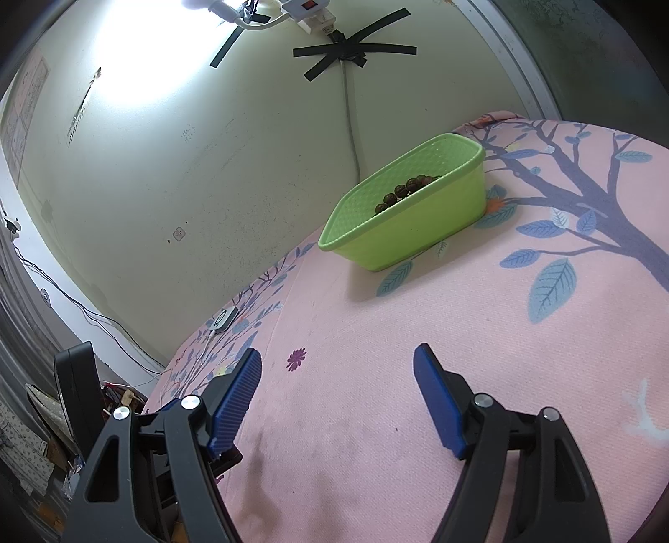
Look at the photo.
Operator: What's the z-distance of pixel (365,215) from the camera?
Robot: I'd say 34.2 cm.
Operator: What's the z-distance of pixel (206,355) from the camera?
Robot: I'd say 44.3 cm.
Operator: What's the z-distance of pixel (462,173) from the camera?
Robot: I'd say 15.6 cm.
